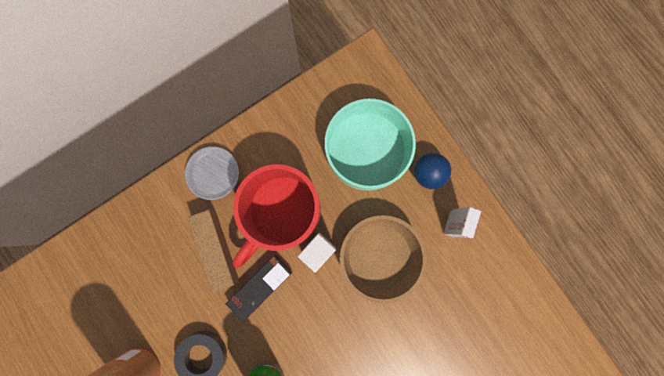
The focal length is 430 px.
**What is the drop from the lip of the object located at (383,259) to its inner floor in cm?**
3.1 centimetres.

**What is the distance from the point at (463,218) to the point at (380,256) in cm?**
11.0 centimetres.

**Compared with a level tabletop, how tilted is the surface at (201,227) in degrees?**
0 degrees.

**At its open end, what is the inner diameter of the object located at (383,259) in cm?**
8.8 centimetres.

